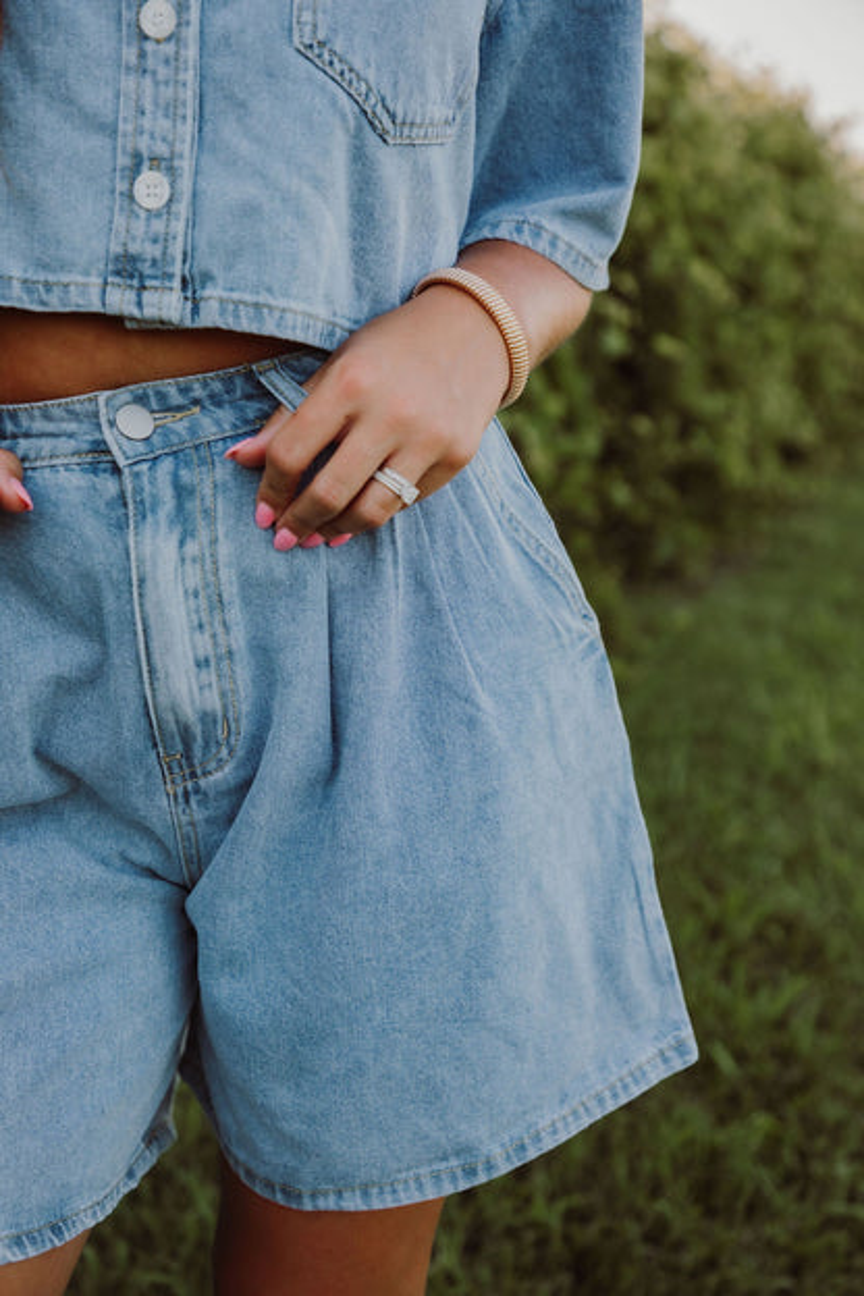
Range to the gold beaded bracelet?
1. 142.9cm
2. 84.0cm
2
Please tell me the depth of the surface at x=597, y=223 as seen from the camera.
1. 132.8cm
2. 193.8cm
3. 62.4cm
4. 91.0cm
4
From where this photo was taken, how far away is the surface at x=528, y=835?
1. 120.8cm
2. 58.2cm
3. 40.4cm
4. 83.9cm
4
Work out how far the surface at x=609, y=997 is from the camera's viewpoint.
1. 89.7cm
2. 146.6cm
1
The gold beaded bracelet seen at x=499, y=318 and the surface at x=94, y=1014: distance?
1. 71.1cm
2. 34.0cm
2
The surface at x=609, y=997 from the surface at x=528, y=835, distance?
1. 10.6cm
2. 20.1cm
1
